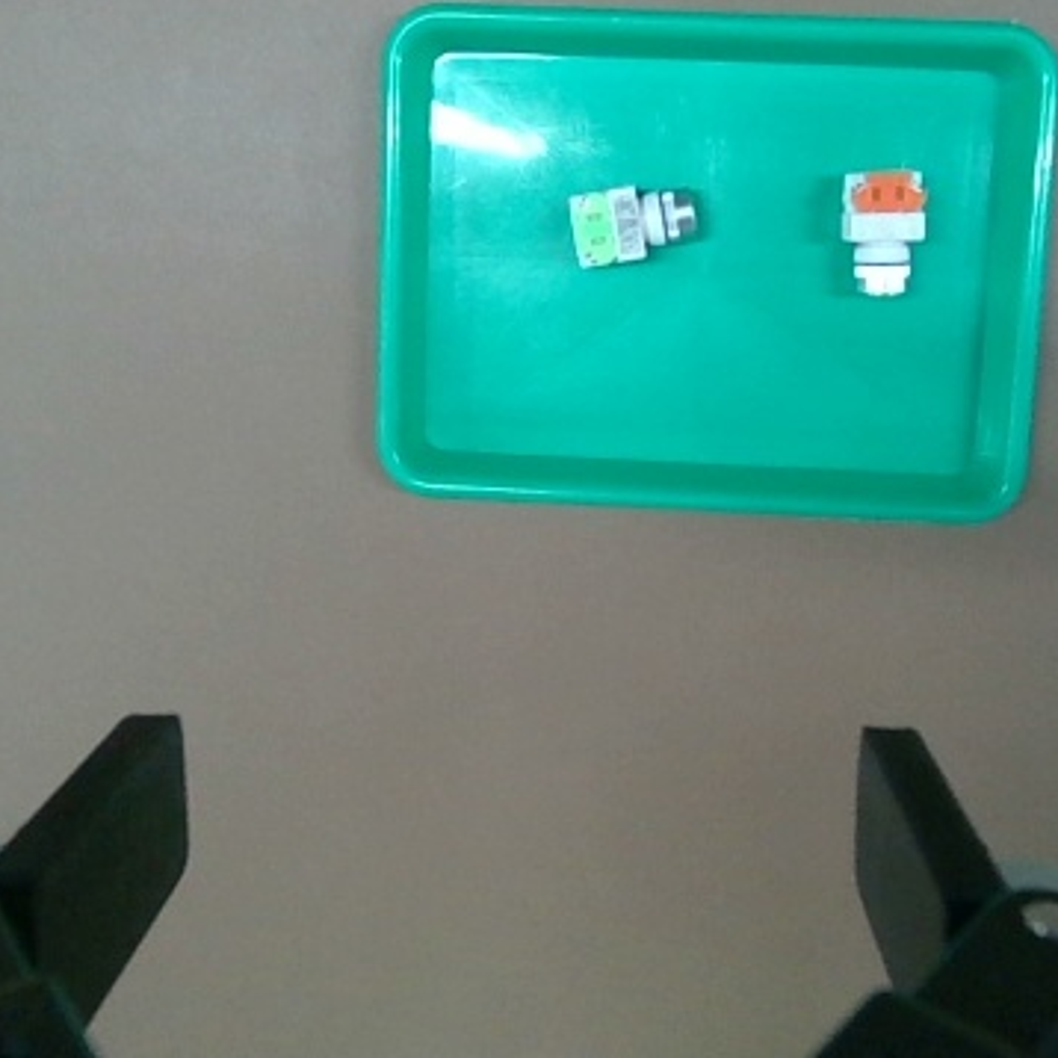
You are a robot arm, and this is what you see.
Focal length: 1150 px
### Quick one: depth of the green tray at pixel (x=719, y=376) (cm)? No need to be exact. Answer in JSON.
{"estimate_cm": 61}

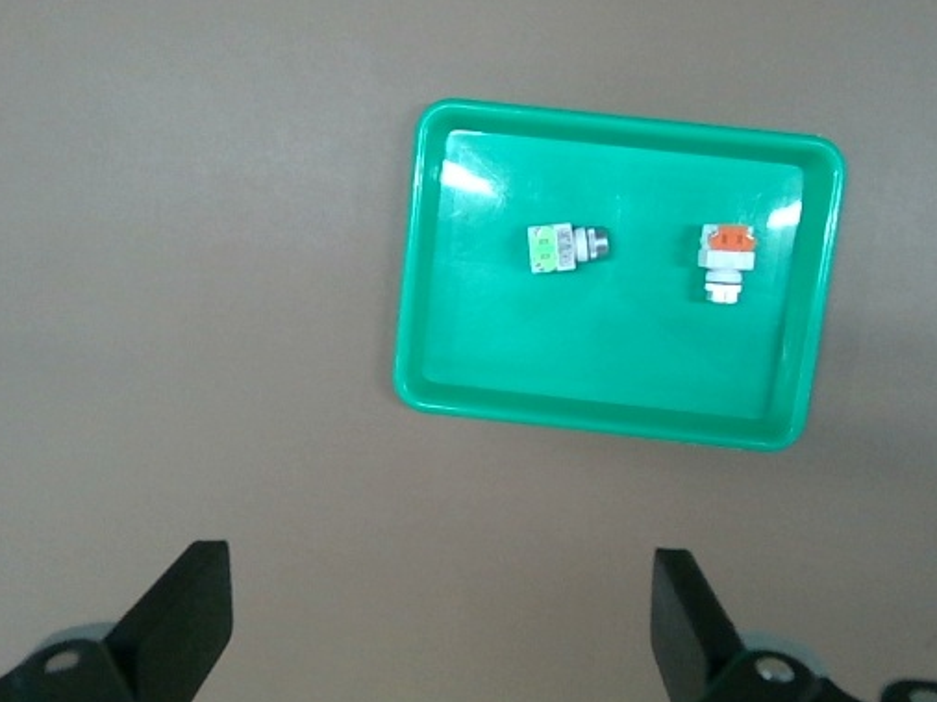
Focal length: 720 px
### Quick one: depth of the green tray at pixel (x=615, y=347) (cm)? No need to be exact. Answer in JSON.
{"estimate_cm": 60}

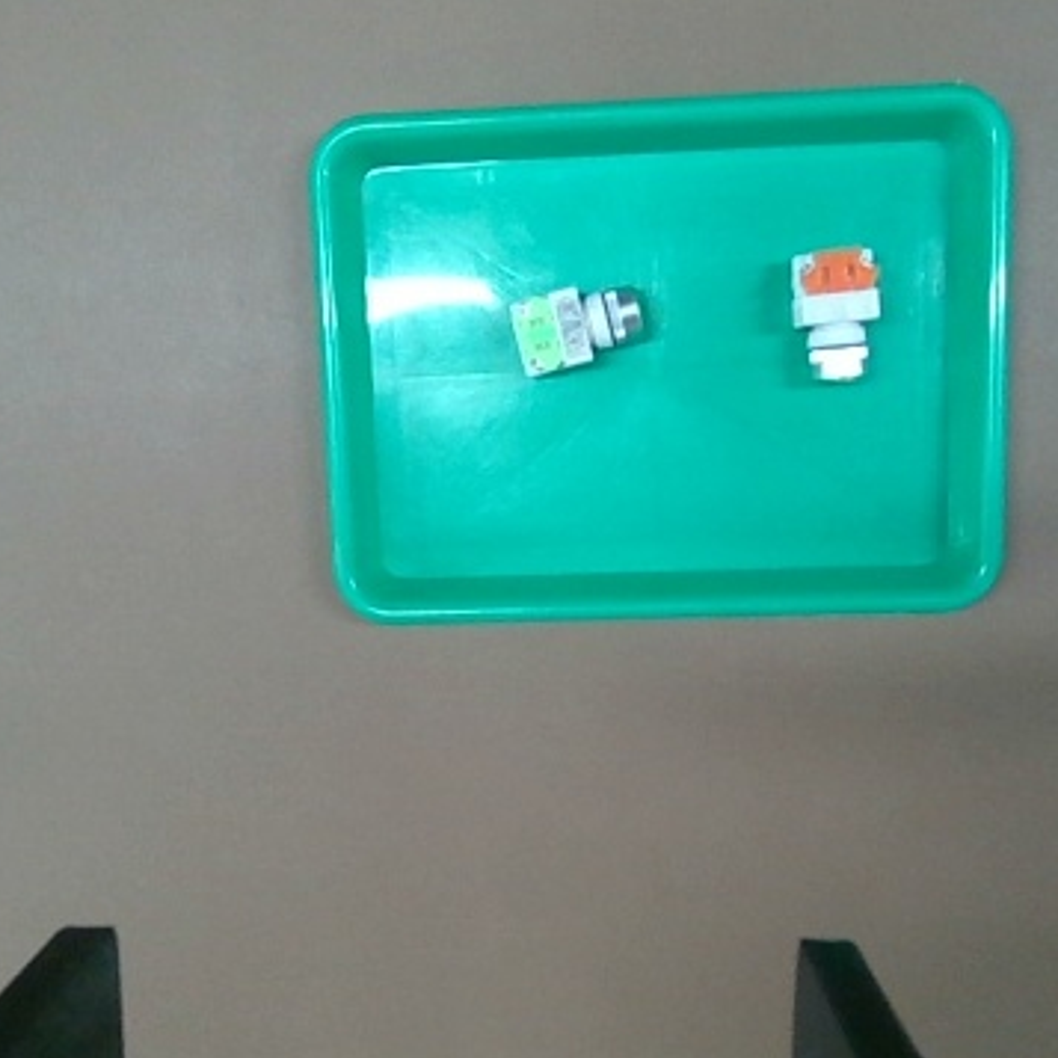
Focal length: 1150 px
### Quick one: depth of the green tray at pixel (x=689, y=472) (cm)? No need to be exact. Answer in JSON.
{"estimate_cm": 60}

